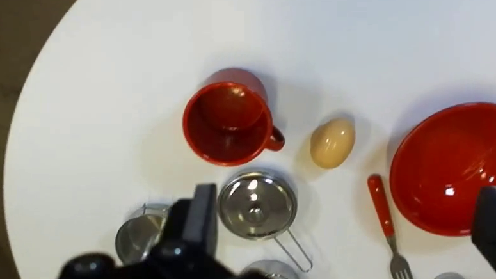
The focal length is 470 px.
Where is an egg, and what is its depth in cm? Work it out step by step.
Position in the image: (333, 144)
Endpoints: (332, 119), (332, 168)
Apparent size = 168 - 119 = 49 px
Real size ~ 5.7 cm
Distance = focal length * real size / apparent size = 470 * 5.7 / 49 = 54.7 cm
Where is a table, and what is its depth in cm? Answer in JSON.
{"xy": [133, 47], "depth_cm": 53.6}
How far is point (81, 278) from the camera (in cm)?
10.3
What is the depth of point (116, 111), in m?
0.57
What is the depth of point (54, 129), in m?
0.58
